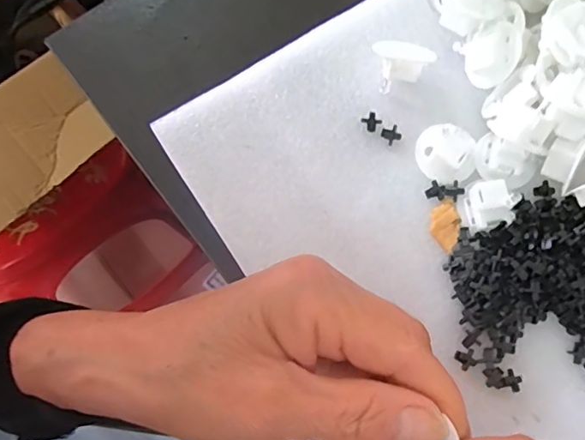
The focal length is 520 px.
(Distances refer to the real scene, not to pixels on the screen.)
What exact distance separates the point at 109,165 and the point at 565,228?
1.681 ft

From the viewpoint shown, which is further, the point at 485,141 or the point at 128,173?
the point at 128,173

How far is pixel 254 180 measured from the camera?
278 millimetres

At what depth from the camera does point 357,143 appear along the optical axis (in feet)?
0.923

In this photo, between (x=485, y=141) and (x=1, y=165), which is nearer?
(x=485, y=141)

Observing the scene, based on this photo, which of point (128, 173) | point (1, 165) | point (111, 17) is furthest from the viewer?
point (128, 173)

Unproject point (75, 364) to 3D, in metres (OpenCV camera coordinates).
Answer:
(-0.076, 0.051, 0.184)

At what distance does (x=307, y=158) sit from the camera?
280 millimetres

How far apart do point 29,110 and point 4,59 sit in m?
0.133

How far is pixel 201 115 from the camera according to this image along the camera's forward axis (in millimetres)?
288

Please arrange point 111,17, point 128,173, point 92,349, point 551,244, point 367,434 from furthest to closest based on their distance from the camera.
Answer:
point 128,173, point 111,17, point 551,244, point 92,349, point 367,434

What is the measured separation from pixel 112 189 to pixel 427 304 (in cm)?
47.8

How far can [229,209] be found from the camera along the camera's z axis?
0.275 metres

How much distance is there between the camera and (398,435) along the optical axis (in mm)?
162

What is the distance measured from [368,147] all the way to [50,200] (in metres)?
0.469

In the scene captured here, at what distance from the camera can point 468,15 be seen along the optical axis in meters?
0.274

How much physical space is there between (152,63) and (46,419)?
20.5 cm

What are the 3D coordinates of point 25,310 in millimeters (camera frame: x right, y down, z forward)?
(-104, 36, 206)

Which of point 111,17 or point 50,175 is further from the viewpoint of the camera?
point 50,175

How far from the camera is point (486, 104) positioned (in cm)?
28.1

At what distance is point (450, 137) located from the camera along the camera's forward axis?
273 mm

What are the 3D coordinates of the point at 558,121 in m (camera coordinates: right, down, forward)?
(0.128, -0.047, 0.249)

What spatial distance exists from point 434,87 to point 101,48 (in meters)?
0.195
